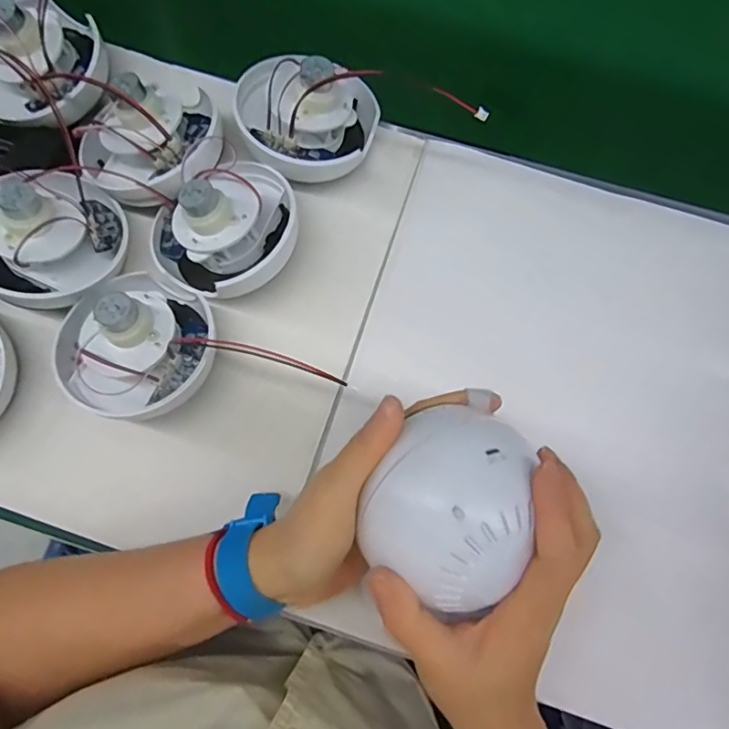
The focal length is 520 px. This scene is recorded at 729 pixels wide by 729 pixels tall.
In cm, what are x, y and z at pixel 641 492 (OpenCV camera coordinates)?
(21.5, 10.0, 40.7)

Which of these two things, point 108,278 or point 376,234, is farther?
point 376,234

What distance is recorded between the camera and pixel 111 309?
1.041 ft

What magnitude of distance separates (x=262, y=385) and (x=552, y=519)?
0.211 metres

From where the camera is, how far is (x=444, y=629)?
258 mm

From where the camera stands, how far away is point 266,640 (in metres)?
0.384

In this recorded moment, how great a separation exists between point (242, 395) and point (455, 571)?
7.67 inches

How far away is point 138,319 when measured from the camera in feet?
1.081

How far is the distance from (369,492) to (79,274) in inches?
10.20

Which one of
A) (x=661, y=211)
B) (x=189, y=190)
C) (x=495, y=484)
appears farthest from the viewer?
(x=661, y=211)

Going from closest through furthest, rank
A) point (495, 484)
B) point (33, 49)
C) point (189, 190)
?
point (495, 484) < point (189, 190) < point (33, 49)

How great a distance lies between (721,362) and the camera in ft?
1.313

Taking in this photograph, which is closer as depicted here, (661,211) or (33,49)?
(33,49)

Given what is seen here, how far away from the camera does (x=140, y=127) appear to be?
36.0cm

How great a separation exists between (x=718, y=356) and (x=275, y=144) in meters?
0.369

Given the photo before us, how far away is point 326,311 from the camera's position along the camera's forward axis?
392 mm

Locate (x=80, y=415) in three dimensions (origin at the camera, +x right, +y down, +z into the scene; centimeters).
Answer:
(-20.0, 3.6, 36.0)

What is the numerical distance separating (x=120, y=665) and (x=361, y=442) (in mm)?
191

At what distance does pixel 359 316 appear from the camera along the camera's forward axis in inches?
15.62

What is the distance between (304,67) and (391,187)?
0.107m

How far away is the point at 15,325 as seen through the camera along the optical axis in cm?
38.7

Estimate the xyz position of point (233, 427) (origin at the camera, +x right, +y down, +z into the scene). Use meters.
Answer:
(-0.095, 0.046, 0.371)

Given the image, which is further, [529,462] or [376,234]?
[376,234]
